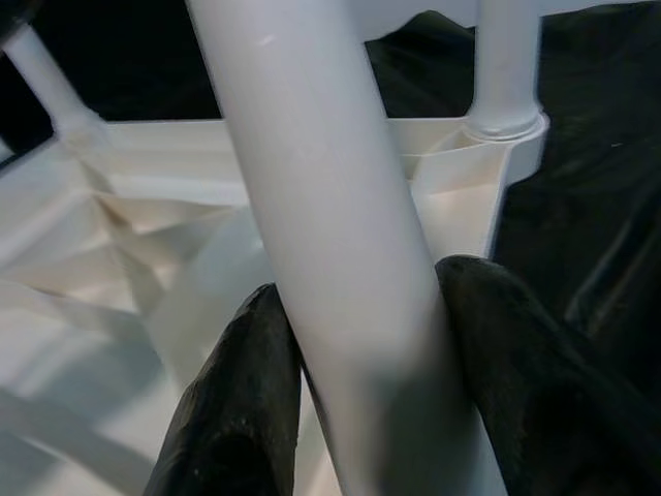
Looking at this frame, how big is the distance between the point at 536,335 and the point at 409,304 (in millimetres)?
21

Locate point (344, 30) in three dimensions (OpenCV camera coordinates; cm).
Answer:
(0.3, -3.9, 7.6)

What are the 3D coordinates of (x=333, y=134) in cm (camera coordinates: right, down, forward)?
(0.0, -1.9, 7.2)

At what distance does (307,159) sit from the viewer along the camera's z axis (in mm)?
72

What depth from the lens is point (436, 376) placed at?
0.07 meters

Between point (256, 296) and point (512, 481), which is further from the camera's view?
point (256, 296)

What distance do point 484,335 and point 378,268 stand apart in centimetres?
2.1

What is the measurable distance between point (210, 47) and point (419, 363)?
0.07m

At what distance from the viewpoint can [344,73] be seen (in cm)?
7.5

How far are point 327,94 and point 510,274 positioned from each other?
4.6cm

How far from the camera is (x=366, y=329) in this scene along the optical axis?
2.86 inches

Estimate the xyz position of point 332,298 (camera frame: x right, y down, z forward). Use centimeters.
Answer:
(0.0, 1.0, 7.3)

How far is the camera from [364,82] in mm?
78

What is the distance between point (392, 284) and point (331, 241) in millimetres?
13

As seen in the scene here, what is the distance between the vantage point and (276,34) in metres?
0.07

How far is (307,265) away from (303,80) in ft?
0.11

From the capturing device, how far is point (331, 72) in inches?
2.89

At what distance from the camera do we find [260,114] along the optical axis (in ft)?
0.24

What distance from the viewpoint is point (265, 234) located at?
82 millimetres
